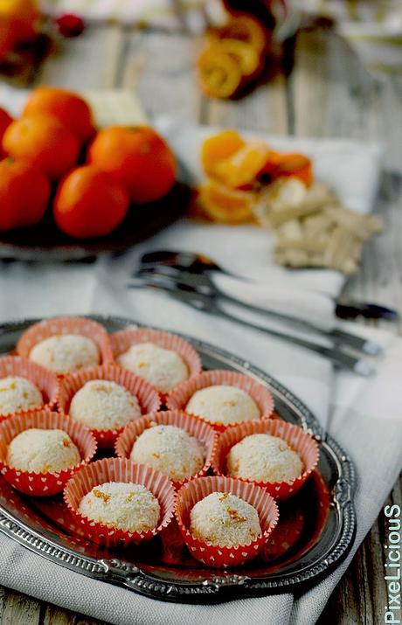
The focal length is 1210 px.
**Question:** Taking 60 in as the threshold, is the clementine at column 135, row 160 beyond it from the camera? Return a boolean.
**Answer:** False

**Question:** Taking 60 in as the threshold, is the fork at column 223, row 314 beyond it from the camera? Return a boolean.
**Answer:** False

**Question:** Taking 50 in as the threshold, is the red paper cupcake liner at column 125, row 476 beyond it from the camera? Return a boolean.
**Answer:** False

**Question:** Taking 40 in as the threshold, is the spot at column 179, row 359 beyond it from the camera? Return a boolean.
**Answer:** False

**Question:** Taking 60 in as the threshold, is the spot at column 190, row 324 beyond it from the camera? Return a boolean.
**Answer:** False

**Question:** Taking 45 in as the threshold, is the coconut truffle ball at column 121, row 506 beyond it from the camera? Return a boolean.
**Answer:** False

